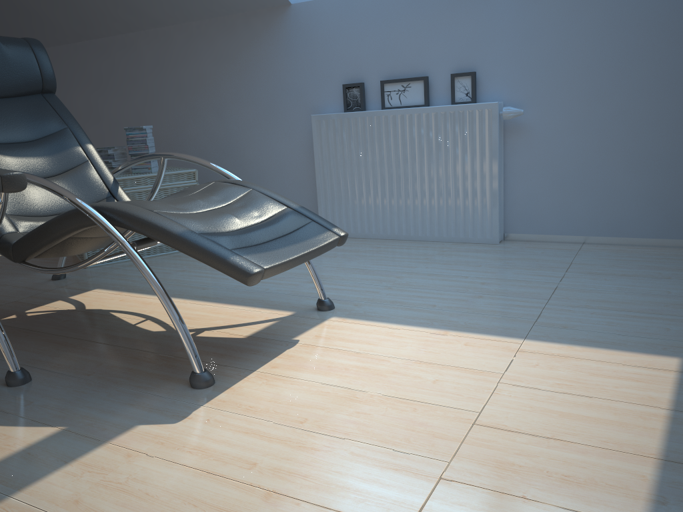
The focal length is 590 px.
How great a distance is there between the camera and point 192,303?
2.66m

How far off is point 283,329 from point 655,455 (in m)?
1.33

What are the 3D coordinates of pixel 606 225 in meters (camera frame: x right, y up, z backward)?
(1.44, 0.17, -3.22)

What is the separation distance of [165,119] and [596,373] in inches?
149

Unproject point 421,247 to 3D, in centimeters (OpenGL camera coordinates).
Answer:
(47, 5, -346)

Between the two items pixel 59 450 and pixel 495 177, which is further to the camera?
pixel 495 177

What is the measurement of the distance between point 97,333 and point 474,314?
1.49m

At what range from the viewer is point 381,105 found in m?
3.68

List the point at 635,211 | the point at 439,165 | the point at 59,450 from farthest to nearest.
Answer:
the point at 439,165
the point at 635,211
the point at 59,450

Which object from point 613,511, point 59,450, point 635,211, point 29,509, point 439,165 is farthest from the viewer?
point 439,165

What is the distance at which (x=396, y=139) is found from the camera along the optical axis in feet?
11.7

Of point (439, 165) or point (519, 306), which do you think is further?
point (439, 165)

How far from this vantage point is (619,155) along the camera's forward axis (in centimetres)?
311

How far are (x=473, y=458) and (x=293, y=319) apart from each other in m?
1.16

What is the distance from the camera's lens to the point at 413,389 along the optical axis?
170cm

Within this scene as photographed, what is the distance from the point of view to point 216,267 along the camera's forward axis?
1.77m

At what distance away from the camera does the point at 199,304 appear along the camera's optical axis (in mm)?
2648

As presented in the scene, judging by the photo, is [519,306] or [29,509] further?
[519,306]

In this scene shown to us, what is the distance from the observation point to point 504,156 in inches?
134

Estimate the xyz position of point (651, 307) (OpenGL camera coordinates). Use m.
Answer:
(1.17, -0.19, -2.23)

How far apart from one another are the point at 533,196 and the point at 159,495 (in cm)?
270

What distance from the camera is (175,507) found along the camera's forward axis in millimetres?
1243

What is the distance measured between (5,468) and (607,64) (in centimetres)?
310
